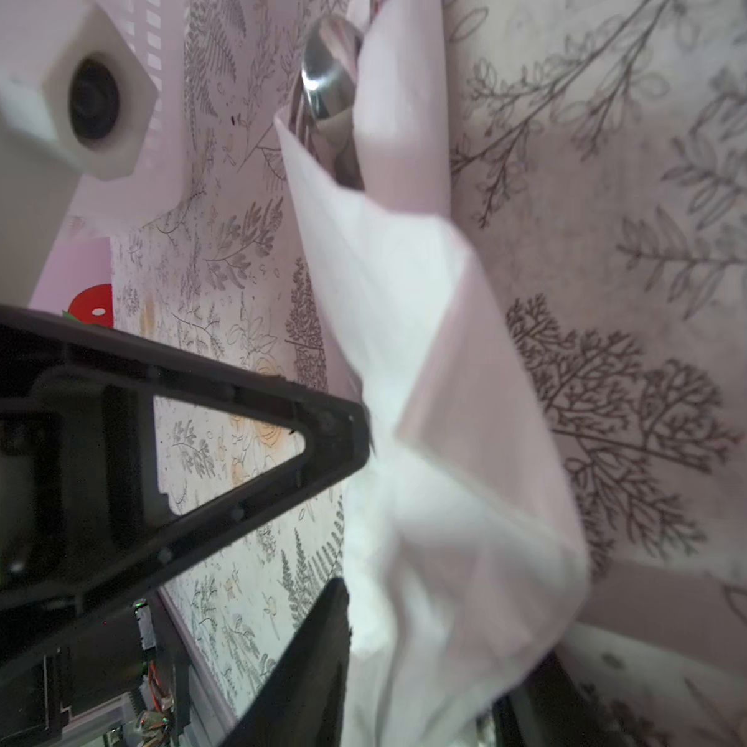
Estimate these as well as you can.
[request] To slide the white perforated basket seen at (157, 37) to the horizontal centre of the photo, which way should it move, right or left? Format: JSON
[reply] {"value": "right"}
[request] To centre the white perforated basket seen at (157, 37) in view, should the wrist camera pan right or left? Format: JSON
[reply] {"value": "left"}
